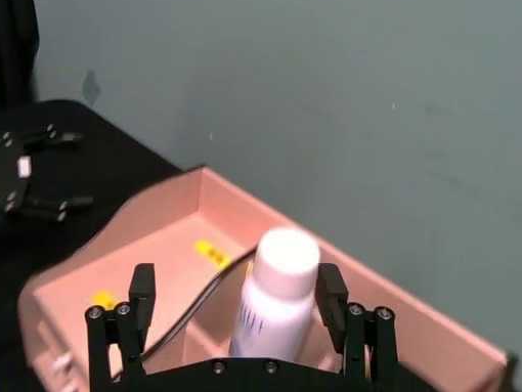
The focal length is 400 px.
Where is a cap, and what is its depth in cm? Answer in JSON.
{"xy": [285, 271], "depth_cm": 21.2}
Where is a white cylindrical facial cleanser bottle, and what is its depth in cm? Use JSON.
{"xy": [277, 299], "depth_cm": 22.1}
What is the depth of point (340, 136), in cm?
45.0
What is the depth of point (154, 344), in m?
0.263
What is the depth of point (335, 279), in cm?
15.1
